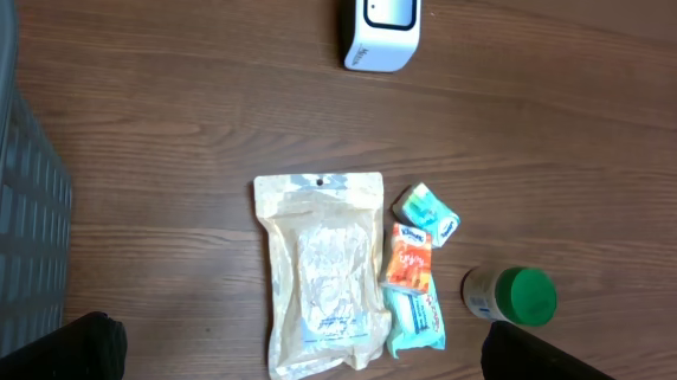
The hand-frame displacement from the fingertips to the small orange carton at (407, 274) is 12.2 cm to the right, 19.5 cm down and 28.5 cm forward.
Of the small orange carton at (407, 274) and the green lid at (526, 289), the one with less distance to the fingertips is the small orange carton.
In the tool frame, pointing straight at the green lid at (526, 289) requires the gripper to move down.
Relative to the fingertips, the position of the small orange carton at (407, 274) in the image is higher.
